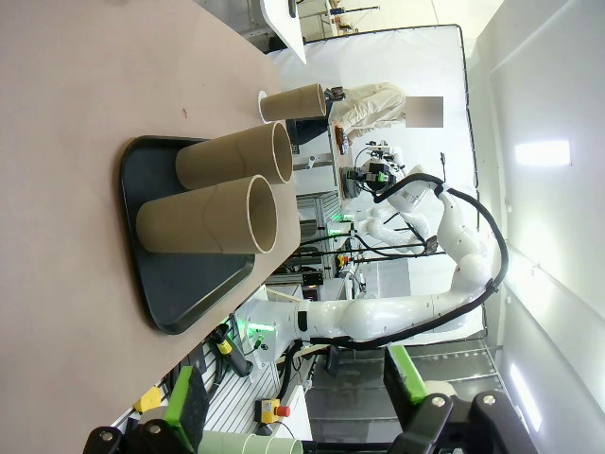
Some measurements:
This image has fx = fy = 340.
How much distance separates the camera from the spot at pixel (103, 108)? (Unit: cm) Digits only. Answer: 33.4
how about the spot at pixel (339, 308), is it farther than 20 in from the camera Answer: Yep
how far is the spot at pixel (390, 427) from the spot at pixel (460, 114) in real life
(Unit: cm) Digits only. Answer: 334.6
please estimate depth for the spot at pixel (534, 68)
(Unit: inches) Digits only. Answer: 89.4
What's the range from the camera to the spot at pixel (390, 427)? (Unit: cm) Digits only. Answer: 309.7
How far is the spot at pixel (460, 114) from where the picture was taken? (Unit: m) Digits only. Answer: 3.178
